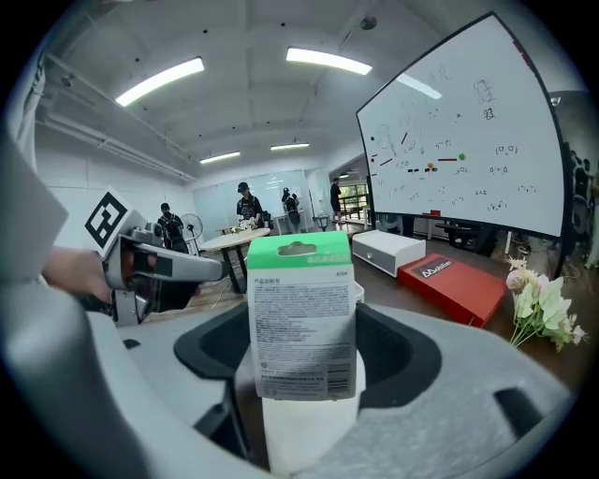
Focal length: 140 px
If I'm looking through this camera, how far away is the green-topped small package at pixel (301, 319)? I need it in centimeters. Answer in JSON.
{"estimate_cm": 7.8}
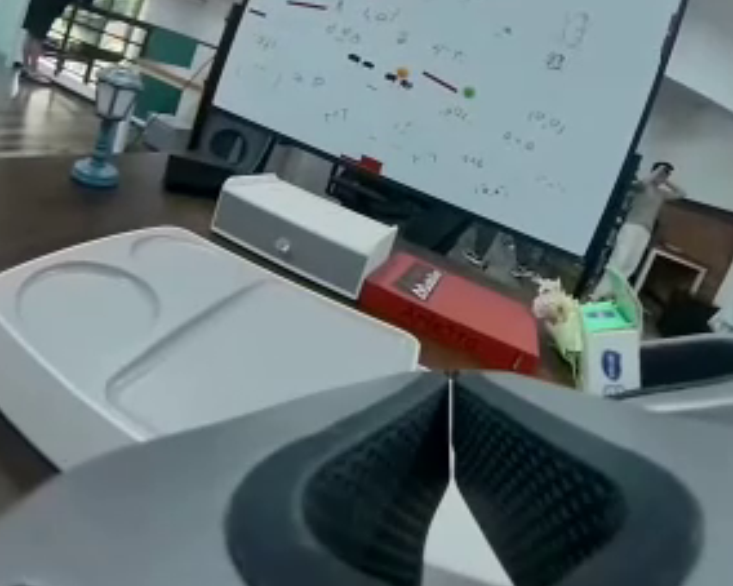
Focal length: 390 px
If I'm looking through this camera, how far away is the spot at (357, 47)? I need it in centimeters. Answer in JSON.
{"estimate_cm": 89.3}
